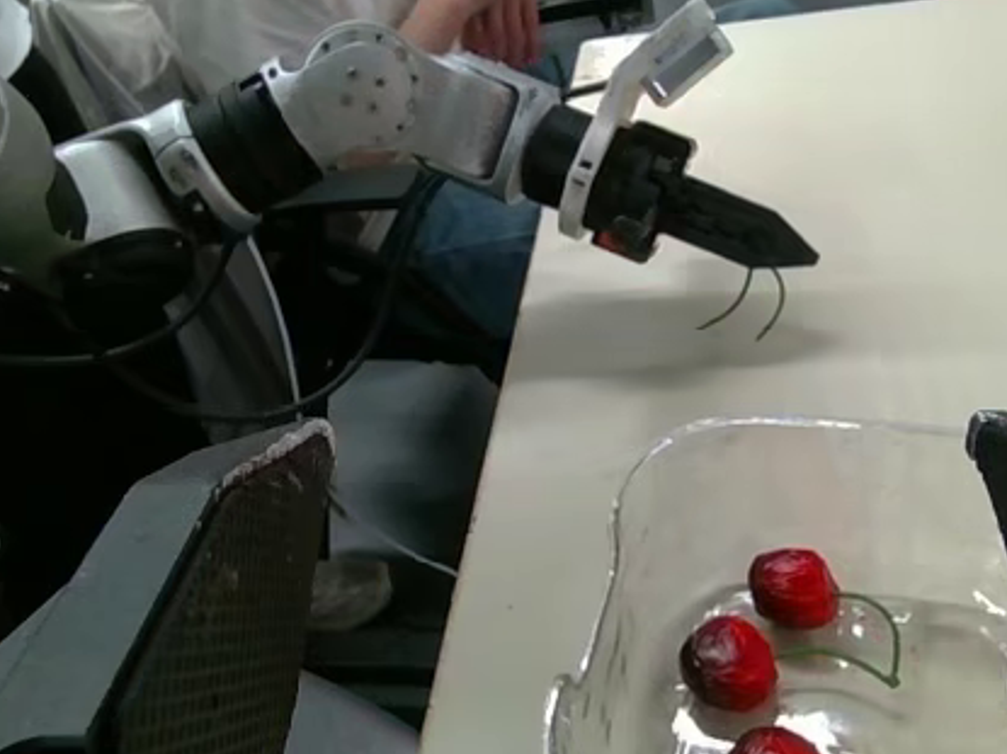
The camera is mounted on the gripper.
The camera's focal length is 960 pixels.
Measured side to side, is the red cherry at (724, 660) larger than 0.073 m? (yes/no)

no

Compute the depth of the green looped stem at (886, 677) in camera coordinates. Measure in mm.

Maybe 324 mm.

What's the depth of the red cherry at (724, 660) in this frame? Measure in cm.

Approximately 31.9 cm.

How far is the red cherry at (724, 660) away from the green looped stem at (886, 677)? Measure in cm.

Looks like 5.7 cm.

